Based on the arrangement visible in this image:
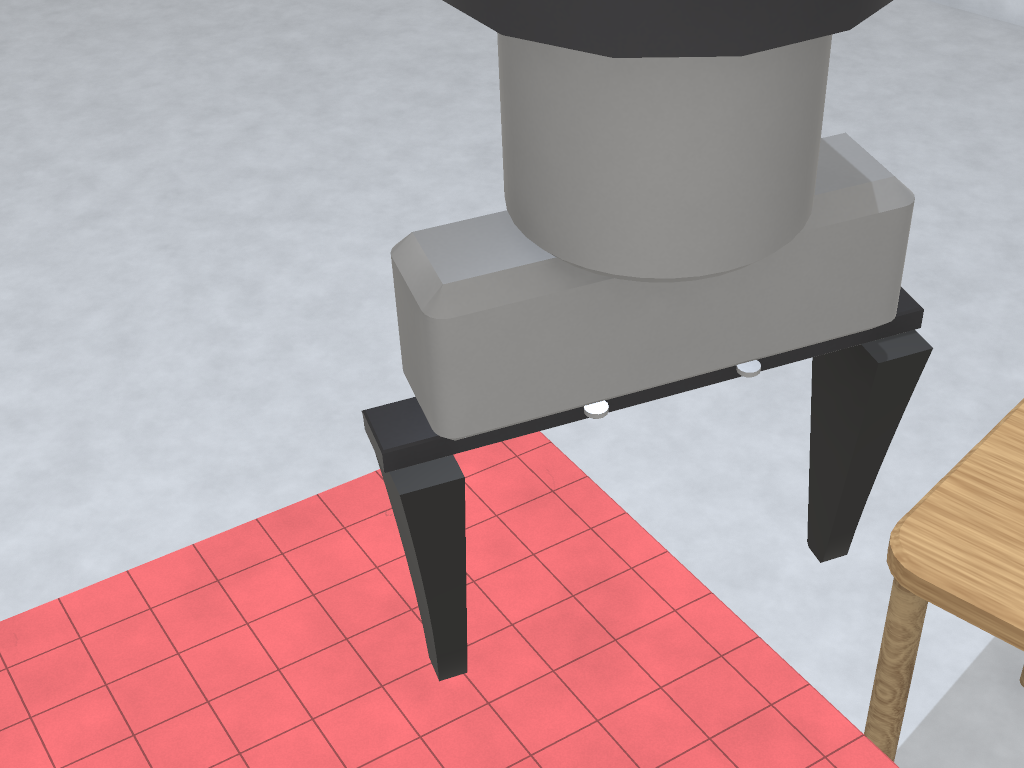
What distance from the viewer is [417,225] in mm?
2388

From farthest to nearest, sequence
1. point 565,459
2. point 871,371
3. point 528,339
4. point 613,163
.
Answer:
point 565,459 > point 871,371 > point 528,339 > point 613,163

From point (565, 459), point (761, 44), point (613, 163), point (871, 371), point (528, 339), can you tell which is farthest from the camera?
point (565, 459)

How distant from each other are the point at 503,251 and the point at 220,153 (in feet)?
7.93

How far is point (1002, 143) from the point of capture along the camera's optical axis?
258.7cm

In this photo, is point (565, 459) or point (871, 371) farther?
point (565, 459)

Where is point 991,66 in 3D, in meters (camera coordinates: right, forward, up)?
(0.929, 2.845, 0.615)

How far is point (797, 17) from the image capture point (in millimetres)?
217

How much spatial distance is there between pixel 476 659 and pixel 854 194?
390mm

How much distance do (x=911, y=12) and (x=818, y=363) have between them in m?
2.94

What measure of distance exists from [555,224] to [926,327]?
6.439 ft

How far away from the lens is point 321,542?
2.276 ft

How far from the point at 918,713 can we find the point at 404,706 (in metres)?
1.07

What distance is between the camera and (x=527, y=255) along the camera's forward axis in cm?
27.0

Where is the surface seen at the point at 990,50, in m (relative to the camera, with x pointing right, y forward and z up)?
(0.947, 2.905, 0.660)

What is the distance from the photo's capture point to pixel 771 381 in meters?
2.03

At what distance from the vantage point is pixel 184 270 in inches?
90.04

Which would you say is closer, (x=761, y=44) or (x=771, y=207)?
(x=761, y=44)

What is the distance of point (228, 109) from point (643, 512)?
134.0 centimetres

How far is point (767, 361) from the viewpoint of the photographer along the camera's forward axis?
30.8cm

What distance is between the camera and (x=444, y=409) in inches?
10.88

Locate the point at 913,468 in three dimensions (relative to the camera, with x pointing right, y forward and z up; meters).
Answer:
(0.512, 1.874, -0.108)
